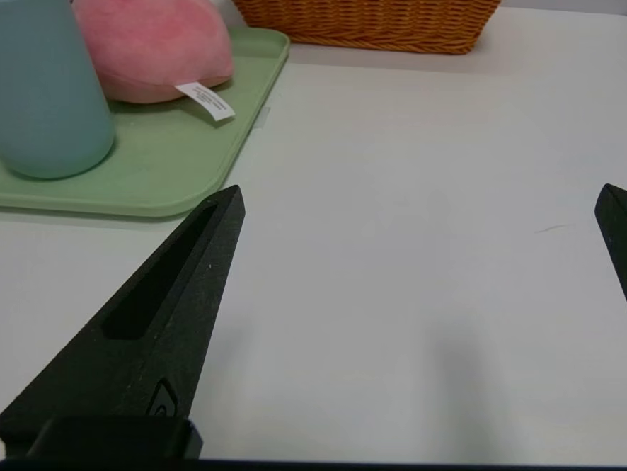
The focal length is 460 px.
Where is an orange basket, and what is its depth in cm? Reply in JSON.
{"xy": [414, 6], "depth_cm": 40.6}
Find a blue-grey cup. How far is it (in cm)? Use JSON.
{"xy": [2, 38], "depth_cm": 21.8}
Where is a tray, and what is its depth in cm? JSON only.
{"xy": [165, 166], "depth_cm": 29.7}
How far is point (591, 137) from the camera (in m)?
0.348
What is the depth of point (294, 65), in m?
0.420
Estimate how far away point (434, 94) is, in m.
0.389
